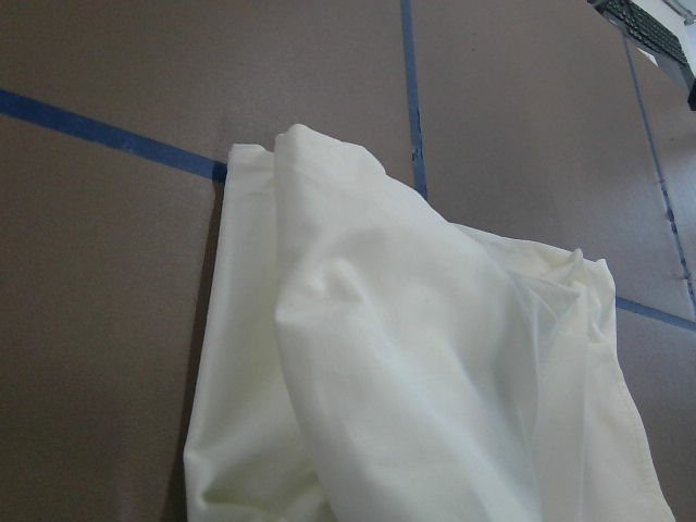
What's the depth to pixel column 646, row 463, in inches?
13.9 in
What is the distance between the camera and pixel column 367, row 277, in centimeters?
21.1 cm
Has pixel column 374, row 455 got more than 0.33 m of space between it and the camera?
no
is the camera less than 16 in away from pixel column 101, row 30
yes
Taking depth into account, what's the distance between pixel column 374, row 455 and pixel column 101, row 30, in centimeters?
20.4 cm
